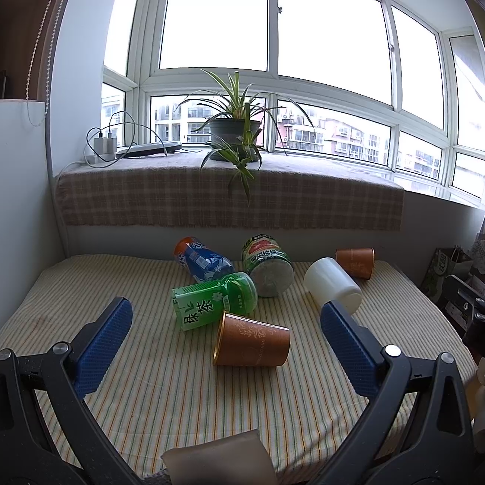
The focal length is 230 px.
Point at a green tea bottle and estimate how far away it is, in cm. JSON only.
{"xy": [214, 302], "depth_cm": 30.6}
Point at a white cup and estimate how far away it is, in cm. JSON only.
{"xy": [334, 285], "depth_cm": 32.4}
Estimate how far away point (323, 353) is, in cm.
27.6
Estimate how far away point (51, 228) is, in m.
0.479
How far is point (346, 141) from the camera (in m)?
1.217
